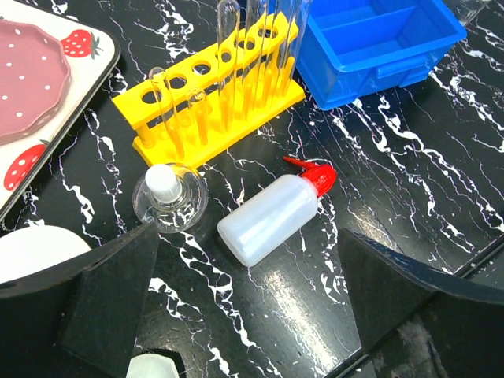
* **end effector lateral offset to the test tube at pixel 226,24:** 0.8 in to the left.
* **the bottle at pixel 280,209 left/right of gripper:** Right.
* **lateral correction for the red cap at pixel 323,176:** Right.
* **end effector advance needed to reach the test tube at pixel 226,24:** 7.1 in.
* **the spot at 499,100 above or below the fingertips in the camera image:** Above.
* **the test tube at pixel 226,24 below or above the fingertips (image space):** Above.
